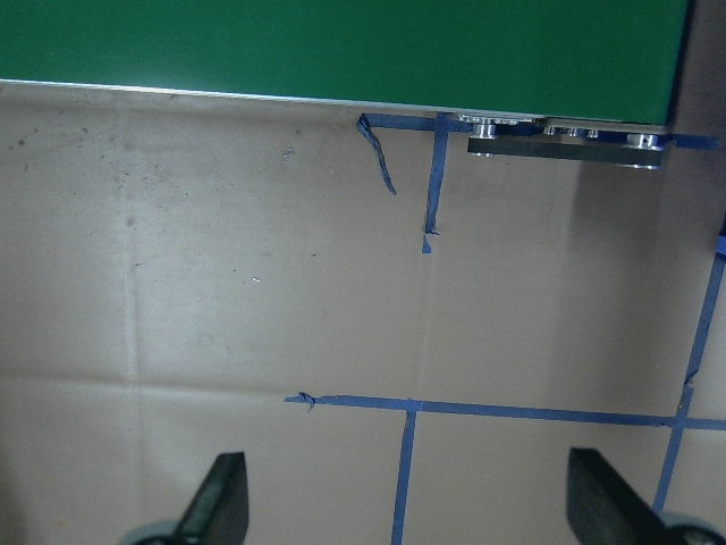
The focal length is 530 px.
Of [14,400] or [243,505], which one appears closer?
[243,505]

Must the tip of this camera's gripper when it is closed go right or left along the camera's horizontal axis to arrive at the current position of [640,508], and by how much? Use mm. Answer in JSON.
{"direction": "right", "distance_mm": 47}

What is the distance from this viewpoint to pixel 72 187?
423 millimetres

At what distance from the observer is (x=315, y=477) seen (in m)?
0.487

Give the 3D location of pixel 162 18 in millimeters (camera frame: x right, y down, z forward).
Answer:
(-125, -157, 326)

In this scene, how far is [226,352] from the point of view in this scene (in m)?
0.458

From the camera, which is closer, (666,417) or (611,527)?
(611,527)

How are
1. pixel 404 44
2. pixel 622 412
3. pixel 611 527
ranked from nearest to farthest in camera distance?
pixel 611 527
pixel 404 44
pixel 622 412

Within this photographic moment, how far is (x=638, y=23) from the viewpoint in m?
0.322

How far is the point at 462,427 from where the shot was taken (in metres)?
0.472

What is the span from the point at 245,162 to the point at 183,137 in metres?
0.051

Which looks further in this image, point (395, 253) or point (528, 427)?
point (528, 427)

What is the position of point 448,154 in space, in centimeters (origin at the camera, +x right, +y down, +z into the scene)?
(6.5, -9.2, 41.2)

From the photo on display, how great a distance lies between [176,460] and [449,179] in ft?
1.152

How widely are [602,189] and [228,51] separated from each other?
0.295m

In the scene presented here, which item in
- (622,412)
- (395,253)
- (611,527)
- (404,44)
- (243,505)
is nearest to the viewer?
(611,527)

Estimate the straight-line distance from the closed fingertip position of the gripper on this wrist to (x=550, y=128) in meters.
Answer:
0.258

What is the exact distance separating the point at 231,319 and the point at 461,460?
241 mm

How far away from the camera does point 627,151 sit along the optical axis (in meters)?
0.339

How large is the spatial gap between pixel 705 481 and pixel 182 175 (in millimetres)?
535

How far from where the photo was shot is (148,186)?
42.2cm

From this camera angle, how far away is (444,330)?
1.473 feet

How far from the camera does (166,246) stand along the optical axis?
43.4 centimetres

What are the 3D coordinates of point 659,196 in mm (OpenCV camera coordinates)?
(233, -60, 417)

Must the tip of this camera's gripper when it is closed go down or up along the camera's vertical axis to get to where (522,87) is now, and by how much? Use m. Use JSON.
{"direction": "up", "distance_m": 0.173}

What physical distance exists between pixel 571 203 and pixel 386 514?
32.6 cm

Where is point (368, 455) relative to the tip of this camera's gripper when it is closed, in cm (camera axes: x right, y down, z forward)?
(-0.9, 10.9, 32.1)
